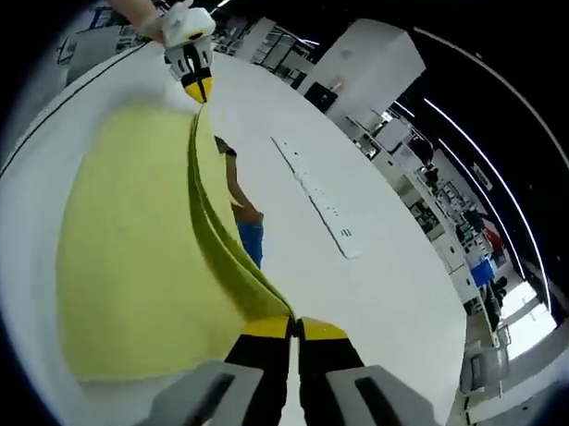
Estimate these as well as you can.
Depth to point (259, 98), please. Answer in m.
0.585
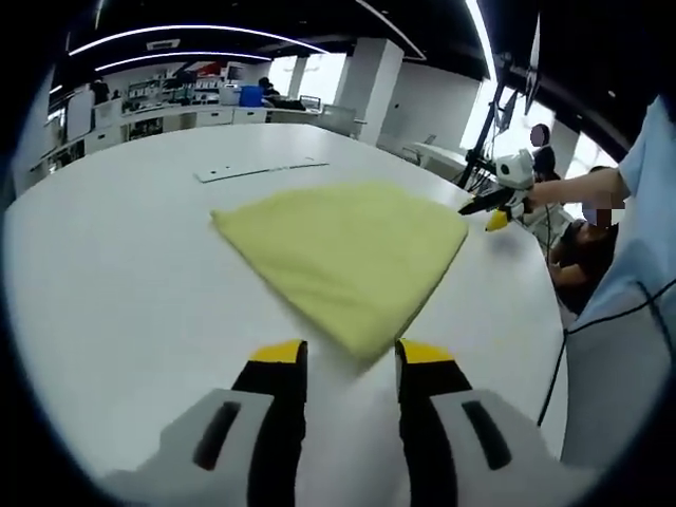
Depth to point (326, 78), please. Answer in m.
4.410
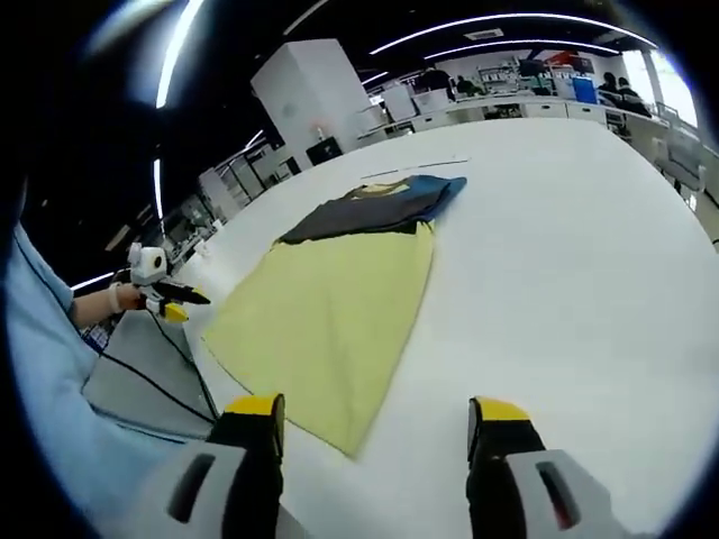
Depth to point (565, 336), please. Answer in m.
0.113
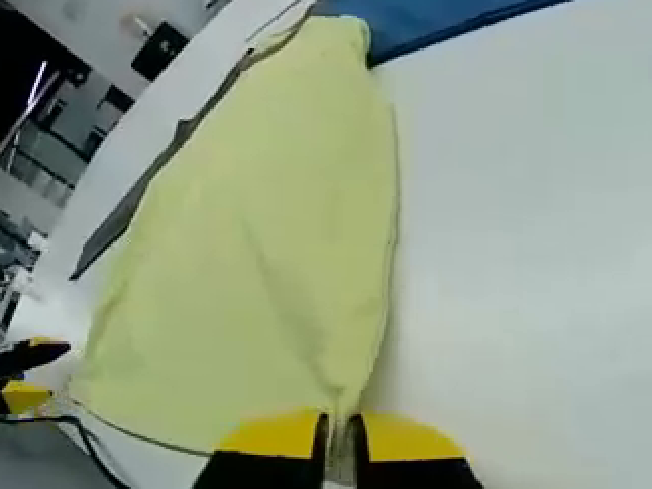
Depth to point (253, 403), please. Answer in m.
0.163
